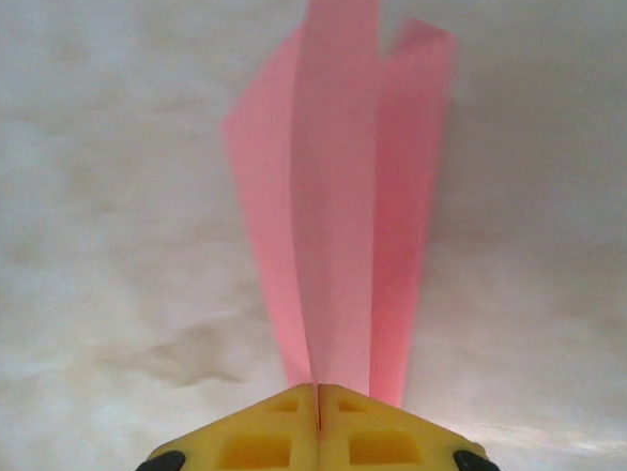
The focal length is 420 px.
The plane located at column 340, row 222 and the surface at column 568, row 315 sit about 0.076 meters from each other.
In camera coordinates, the plane located at column 340, row 222 has a depth of 0.148 meters.
The distance from the camera to the surface at column 120, row 298 is 0.194 meters.
Subtracting the depth of the surface at column 568, row 315 from that of the surface at column 274, row 323 gives 0.039 meters.
Depth comparison of the surface at column 519, row 292 and the surface at column 256, row 138: the farther is the surface at column 256, row 138.
The camera sees the surface at column 482, row 13 at a depth of 0.124 meters.
The Euclidean distance from the surface at column 482, row 13 to the surface at column 519, row 292 measures 0.084 meters.
The 3D distance between the surface at column 615, row 130 and the surface at column 274, row 323 comes to 0.126 meters.
